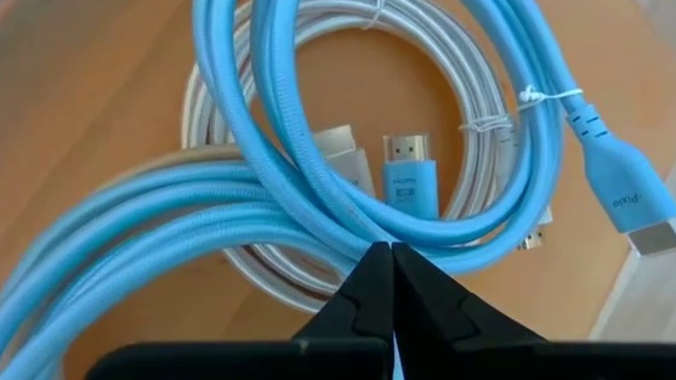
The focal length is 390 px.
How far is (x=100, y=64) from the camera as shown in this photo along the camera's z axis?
0.448ft

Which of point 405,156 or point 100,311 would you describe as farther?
point 405,156

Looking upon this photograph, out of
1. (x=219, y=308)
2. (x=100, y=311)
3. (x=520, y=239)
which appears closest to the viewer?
(x=100, y=311)

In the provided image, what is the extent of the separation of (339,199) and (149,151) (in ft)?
0.24

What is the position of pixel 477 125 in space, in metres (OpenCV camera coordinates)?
(0.059, -0.027, 0.163)

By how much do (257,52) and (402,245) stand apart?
0.07 m

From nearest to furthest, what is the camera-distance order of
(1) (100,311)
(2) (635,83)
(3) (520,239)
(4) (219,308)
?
1. (1) (100,311)
2. (3) (520,239)
3. (4) (219,308)
4. (2) (635,83)

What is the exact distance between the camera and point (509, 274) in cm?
19.6

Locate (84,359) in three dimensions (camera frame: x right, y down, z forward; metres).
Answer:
(-0.094, 0.063, 0.148)

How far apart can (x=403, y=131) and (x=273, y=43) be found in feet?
0.24

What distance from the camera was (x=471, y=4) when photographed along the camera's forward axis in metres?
0.14

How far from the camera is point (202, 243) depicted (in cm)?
11.8

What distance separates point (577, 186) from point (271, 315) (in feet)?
0.56

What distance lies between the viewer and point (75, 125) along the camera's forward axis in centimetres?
13.6

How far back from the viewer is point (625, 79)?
8.32 inches

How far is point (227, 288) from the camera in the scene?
0.16 m

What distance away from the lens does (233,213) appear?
0.399ft

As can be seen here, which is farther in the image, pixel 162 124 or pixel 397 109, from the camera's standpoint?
pixel 397 109

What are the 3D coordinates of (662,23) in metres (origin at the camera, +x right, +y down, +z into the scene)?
(0.187, -0.096, 0.217)

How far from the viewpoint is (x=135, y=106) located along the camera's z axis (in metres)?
0.14

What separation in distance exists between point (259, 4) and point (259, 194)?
2.34 inches

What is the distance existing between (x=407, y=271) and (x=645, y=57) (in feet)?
0.74
